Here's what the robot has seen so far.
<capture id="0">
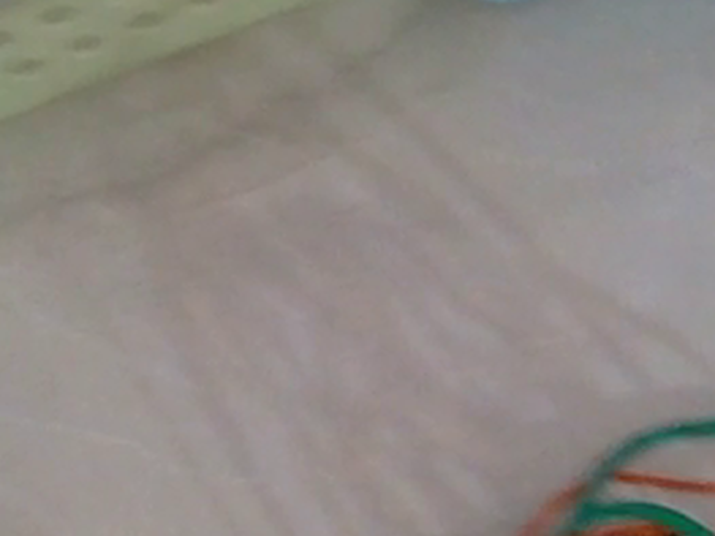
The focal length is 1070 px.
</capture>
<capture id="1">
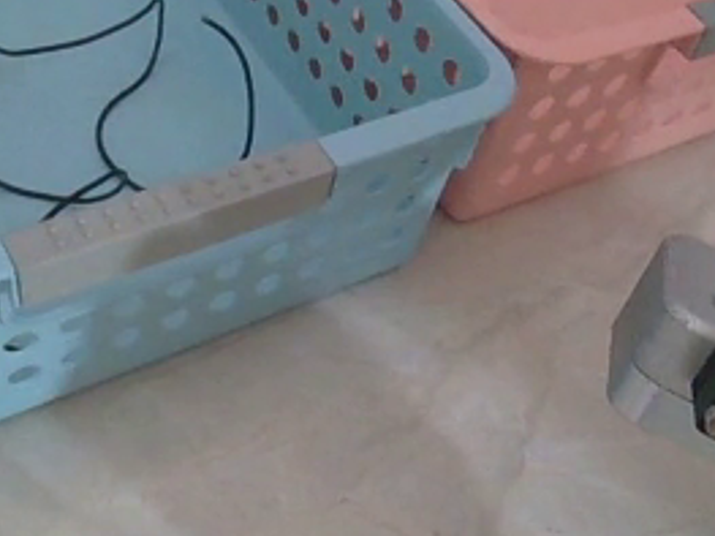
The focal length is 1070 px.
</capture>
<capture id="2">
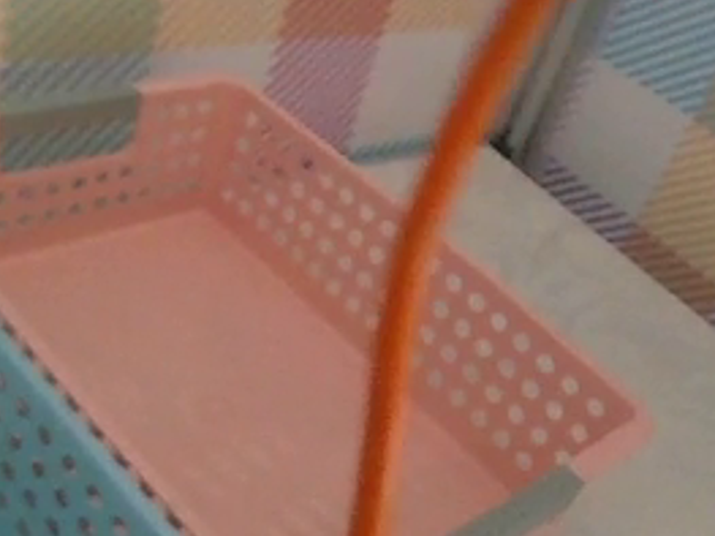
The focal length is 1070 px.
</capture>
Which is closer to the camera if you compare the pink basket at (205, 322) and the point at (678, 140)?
the pink basket at (205, 322)

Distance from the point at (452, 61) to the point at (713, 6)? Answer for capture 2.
roughly 17.7 cm

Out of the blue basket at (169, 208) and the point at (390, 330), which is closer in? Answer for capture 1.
the blue basket at (169, 208)

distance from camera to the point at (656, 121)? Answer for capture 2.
roughly 77.3 cm

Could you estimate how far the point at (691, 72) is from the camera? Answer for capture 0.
roughly 23.8 cm

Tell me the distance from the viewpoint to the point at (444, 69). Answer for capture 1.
roughly 30.8 cm

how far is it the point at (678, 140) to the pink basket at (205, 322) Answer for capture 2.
roughly 40.0 cm

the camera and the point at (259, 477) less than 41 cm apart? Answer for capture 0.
yes

